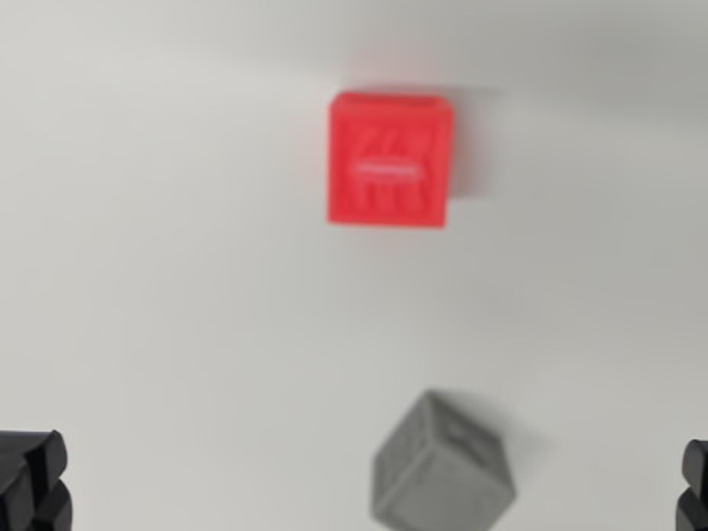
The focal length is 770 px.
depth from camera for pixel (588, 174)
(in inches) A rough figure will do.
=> 15in
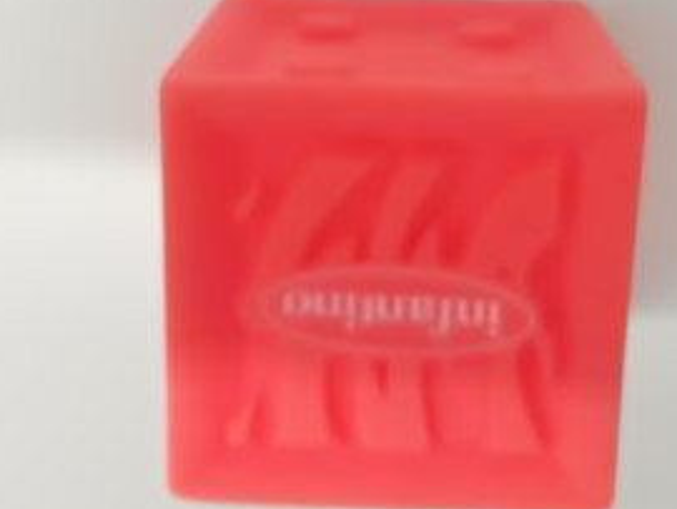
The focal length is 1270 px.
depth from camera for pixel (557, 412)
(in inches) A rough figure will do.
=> 6in
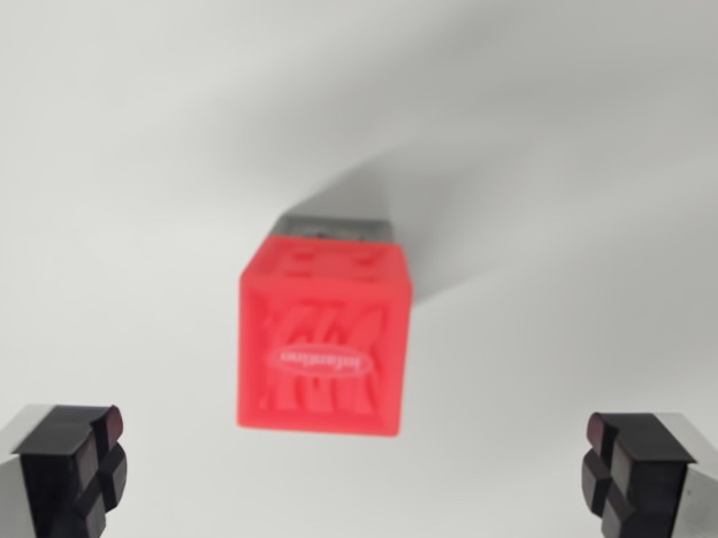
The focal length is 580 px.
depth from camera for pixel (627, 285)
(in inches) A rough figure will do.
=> 11in
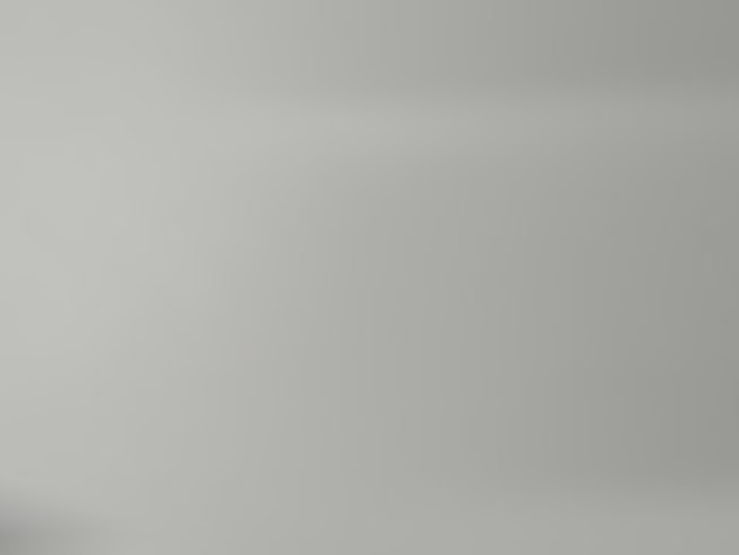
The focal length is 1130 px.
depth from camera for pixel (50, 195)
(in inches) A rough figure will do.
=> 17in
